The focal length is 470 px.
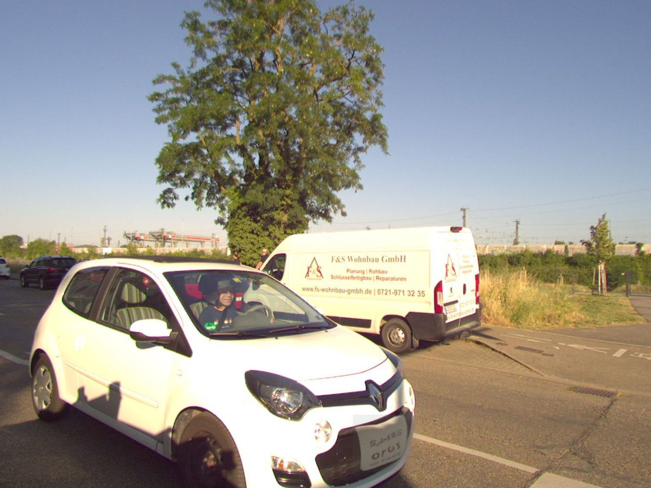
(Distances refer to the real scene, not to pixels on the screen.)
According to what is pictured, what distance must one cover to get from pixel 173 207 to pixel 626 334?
722 inches

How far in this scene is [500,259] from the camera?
14.1 metres

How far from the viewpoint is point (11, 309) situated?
43.3 feet

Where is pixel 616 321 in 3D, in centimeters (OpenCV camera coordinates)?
(900, 233, 1489)

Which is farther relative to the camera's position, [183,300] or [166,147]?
[166,147]

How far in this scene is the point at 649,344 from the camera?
10616 millimetres

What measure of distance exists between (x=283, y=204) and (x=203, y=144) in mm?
5342

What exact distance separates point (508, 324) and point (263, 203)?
11899mm

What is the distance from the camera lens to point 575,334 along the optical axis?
11.6 metres

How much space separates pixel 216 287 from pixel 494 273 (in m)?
11.9

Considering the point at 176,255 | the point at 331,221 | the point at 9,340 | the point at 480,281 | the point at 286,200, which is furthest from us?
the point at 331,221

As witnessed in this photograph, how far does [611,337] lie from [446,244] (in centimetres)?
543

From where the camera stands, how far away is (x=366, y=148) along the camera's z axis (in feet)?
85.7

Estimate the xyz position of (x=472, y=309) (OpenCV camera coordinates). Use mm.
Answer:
(3042, 1305, 9874)

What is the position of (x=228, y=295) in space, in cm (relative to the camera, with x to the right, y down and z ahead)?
(-88, 45, 420)

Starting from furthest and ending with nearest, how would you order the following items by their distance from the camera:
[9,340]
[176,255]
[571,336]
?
[571,336] > [9,340] > [176,255]

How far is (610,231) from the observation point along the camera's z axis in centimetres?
3364

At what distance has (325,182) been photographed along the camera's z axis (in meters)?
20.8

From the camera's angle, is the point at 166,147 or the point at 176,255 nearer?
the point at 176,255

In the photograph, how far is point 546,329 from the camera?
1211cm

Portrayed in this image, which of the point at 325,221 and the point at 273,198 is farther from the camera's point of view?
the point at 325,221

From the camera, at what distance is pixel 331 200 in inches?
815

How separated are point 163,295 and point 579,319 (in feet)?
45.4
